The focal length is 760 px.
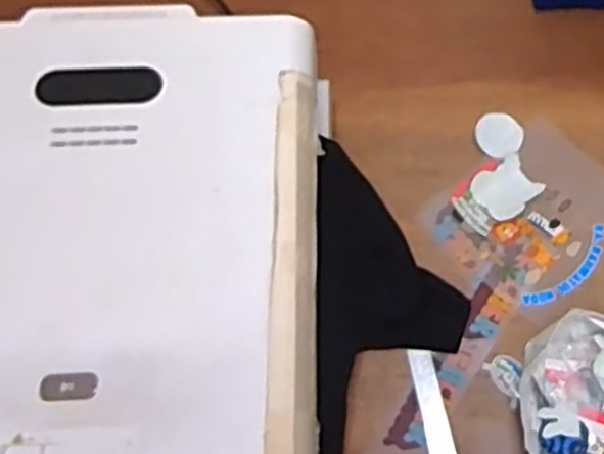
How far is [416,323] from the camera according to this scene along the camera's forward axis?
847 mm

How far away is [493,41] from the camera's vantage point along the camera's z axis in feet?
3.29

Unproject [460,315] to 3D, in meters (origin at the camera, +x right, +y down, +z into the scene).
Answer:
(0.179, 0.100, 0.846)

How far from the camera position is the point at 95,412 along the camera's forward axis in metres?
0.70

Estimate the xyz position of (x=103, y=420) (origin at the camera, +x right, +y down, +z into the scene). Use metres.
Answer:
(-0.167, 0.169, 0.700)

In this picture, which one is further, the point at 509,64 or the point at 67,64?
the point at 509,64

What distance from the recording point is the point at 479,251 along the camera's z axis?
87.9cm

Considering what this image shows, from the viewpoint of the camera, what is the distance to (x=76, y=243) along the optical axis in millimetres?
759

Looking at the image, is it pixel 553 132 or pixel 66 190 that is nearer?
pixel 66 190

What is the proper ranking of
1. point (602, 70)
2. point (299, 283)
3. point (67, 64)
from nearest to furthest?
point (299, 283), point (67, 64), point (602, 70)

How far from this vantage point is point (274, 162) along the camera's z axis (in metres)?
0.77

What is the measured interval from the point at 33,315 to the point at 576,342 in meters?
0.54

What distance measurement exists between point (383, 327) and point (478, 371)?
11.7 centimetres

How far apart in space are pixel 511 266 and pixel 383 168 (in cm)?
19.7

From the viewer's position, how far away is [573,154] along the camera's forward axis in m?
0.91

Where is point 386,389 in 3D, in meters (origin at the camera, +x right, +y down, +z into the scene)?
(0.093, 0.179, 0.831)

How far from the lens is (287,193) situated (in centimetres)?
75.6

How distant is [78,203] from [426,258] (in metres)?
0.37

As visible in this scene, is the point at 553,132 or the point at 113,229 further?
the point at 553,132

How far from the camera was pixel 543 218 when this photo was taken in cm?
88.1

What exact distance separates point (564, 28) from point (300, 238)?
1.666ft

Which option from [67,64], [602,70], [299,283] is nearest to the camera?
[299,283]

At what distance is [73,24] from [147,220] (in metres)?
0.24
